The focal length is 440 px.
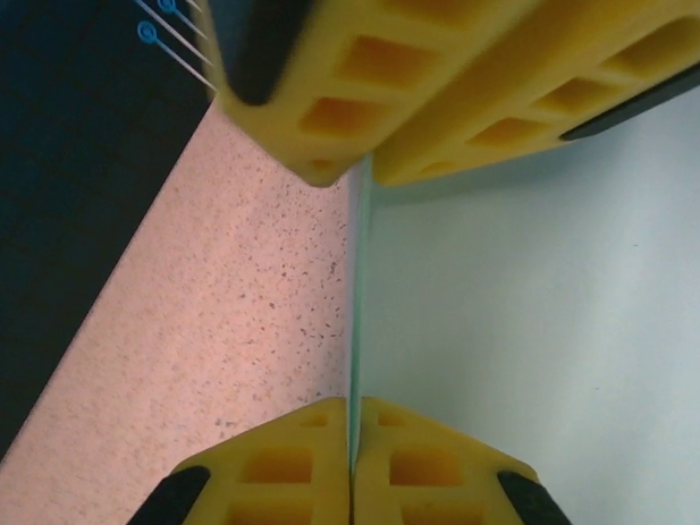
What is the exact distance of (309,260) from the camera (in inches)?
10.28

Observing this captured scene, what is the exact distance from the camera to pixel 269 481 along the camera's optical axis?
0.237 feet

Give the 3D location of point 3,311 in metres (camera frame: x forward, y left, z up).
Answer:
(0.379, 0.301, -0.042)

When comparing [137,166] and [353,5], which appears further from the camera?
[137,166]

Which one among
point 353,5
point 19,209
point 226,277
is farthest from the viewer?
point 19,209

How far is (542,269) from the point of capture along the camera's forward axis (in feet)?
0.465

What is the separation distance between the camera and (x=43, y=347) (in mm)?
403

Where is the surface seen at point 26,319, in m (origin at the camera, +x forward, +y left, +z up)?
(0.391, 0.290, -0.051)

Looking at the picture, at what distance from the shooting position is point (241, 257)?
1.003 ft

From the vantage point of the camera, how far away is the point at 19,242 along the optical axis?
1.238 ft

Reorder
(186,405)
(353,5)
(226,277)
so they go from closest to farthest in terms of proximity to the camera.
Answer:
(353,5)
(186,405)
(226,277)

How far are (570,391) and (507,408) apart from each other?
0.019 m

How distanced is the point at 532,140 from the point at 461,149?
0.038 ft

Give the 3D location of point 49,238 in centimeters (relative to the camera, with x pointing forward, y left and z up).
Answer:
(39.2, 27.0, 2.1)

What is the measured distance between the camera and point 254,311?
0.892ft

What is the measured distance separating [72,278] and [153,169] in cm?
13.0

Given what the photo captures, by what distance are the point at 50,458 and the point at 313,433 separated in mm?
382

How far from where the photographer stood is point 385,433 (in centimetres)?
7.4

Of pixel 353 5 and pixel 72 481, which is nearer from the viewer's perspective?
pixel 353 5

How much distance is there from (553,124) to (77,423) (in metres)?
0.400

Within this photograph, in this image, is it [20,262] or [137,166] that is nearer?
[20,262]

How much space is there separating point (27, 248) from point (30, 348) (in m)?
0.092

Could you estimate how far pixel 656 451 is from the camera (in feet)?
0.387
